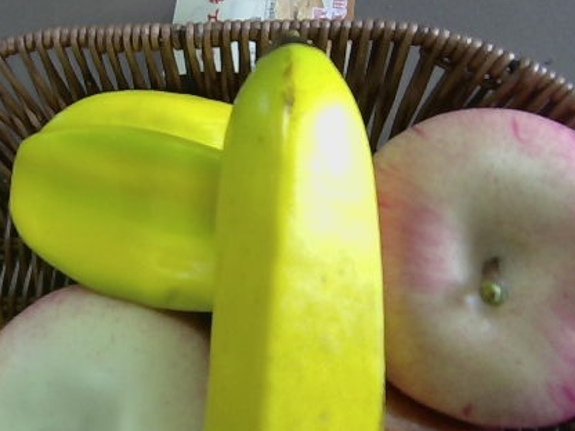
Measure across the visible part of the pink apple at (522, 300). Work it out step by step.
Physical span ~ 7.6 cm
Opposite edges: (511, 111), (530, 425)
Span in the image = sqrt((530 - 511)**2 + (425 - 111)**2) = 315 px
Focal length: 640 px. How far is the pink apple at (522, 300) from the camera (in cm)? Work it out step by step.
Distance from the camera = focal length * physical span / span in the image = 640 * 7.6 / 315 = 15.4 cm
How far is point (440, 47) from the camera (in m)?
0.202
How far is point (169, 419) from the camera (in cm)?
15.9
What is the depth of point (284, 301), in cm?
13.4
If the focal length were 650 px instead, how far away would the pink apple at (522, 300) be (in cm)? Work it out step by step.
Distance from the camera = focal length * physical span / span in the image = 650 * 7.6 / 315 = 15.7 cm
